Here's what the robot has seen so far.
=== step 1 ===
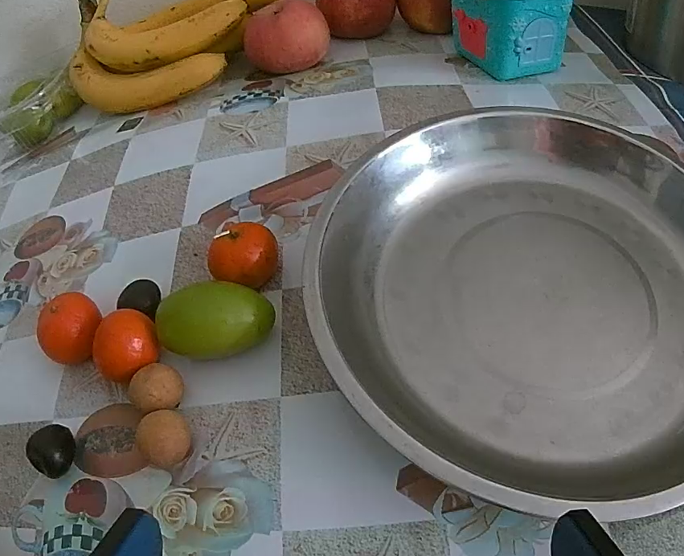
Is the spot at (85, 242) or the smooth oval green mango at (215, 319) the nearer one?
The smooth oval green mango at (215, 319).
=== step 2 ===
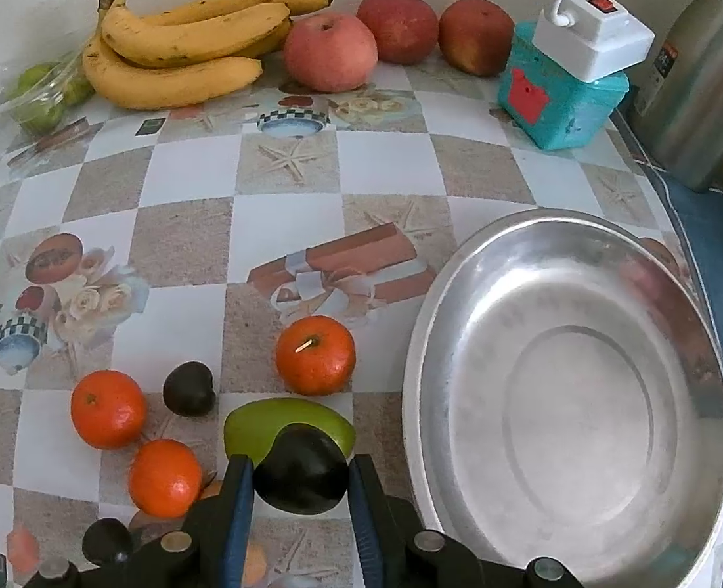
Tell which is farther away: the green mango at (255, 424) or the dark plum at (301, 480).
The green mango.
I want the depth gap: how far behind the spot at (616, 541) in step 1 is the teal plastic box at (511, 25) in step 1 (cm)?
17 cm.
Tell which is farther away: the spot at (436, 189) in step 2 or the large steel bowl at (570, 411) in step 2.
The spot at (436, 189) in step 2.
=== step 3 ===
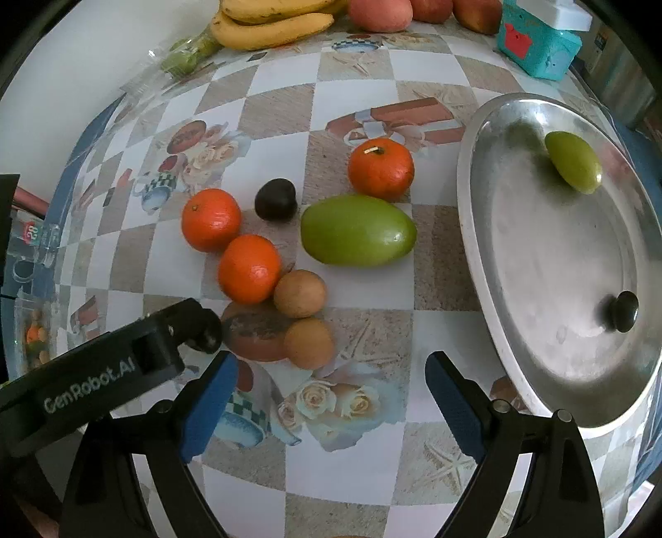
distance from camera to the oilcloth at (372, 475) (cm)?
12 cm.
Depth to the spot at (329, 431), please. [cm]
13 cm.
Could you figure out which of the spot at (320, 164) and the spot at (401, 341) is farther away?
The spot at (320, 164).
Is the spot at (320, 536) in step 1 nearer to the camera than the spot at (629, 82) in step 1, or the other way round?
The spot at (320, 536) in step 1.
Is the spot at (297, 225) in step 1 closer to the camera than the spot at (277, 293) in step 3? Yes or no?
No.
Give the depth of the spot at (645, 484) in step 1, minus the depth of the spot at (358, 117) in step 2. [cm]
-14 cm.
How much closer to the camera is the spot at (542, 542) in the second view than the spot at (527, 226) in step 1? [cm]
10 cm.
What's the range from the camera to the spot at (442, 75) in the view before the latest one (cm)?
33 cm.
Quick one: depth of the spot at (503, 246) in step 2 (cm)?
21 cm.
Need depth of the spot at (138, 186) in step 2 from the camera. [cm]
25 cm.
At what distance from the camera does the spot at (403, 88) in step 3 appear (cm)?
15 cm.
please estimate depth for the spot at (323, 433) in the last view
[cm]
13 cm.
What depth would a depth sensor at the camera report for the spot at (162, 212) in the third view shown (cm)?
18 cm.
